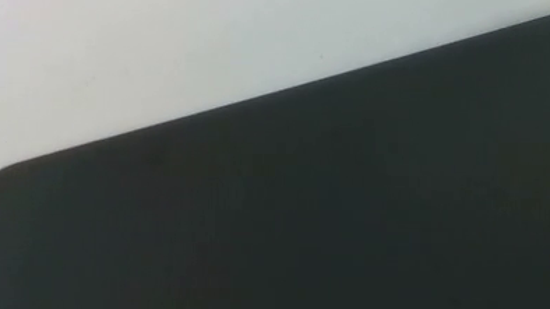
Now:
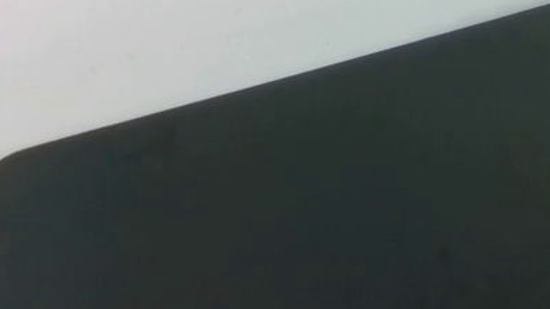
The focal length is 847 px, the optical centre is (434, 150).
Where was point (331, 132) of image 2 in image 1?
[324, 145]
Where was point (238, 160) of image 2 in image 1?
[231, 173]
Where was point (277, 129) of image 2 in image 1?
[270, 142]
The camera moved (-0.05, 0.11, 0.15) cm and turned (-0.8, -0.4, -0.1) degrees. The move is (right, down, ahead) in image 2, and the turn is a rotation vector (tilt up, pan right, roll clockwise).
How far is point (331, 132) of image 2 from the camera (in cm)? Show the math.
Same point in image 1: (324, 145)
Lens distortion: small
Without the rotation = (324, 145) rotated by (0.8, 0.4, 0.1) degrees = (330, 133)
Shift in x = 330 - 331 = -1 px, too small to triangulate
Estimated depth ≈ 64.4 cm
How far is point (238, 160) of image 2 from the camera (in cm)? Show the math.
Same point in image 1: (231, 173)
Lens distortion: small
Without the rotation = (231, 173) rotated by (0.8, 0.4, 0.1) degrees = (237, 161)
Shift in x = 237 - 238 = -1 px, too small to triangulate
Estimated depth ≈ 62.3 cm
